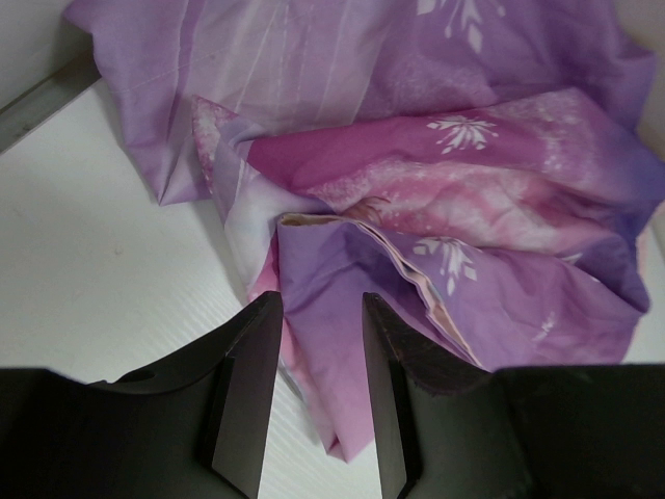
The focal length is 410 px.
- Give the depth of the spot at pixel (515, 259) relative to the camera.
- Depth: 28.8 cm.
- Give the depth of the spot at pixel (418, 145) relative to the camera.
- Depth: 21.5 cm.
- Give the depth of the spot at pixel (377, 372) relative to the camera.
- Depth: 10.2 cm.
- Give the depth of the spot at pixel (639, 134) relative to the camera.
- Depth: 35.4 cm.
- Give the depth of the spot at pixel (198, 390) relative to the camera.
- Depth: 6.3 cm.
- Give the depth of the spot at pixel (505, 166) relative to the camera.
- Depth: 24.3 cm.
